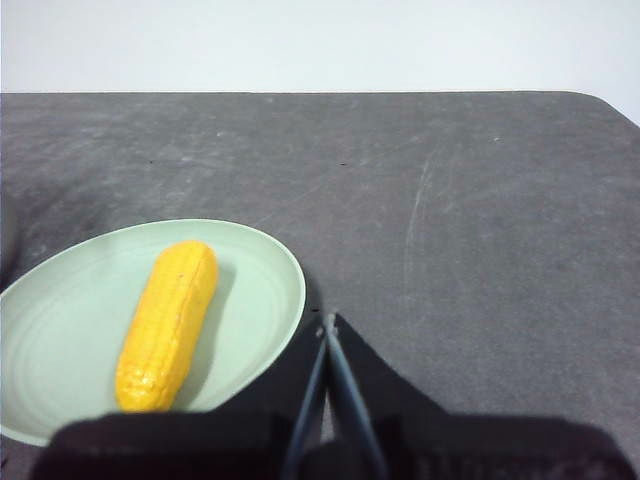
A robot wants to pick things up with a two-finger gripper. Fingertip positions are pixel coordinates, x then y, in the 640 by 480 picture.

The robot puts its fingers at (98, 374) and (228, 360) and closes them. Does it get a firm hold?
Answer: Yes

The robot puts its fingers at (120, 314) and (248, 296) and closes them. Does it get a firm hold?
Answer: Yes

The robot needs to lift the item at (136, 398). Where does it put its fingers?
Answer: [[111, 348], [232, 334]]

